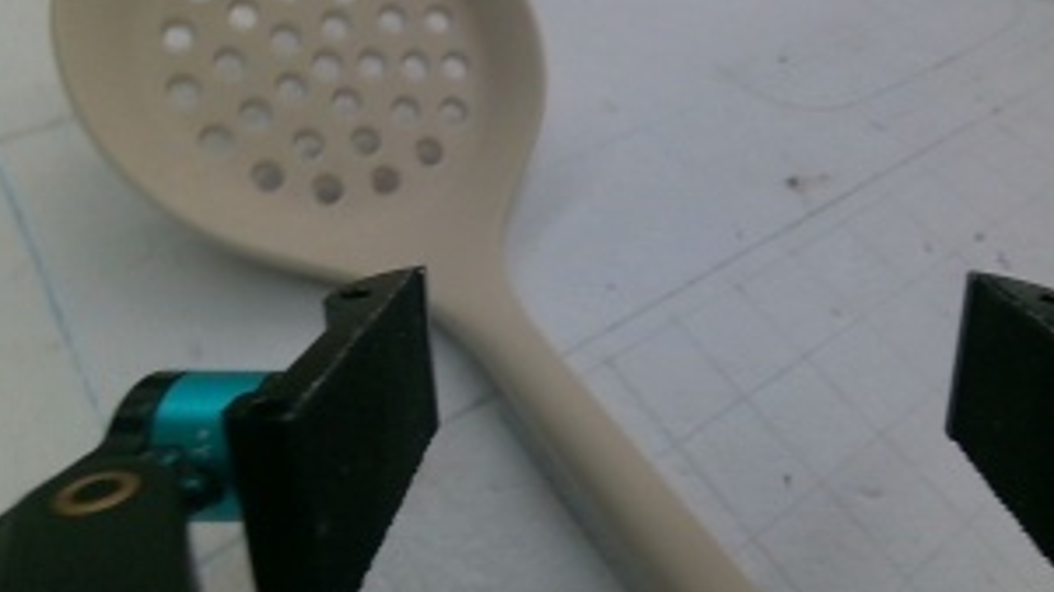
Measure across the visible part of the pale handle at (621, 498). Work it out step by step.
True span ≈ 1.7 cm
Edges: (588, 526), (655, 471)
Apparent span = sqrt((655 - 588)^2 + (526 - 471)^2) = 87 px
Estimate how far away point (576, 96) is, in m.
0.226
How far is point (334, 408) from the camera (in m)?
0.075
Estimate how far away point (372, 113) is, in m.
0.182
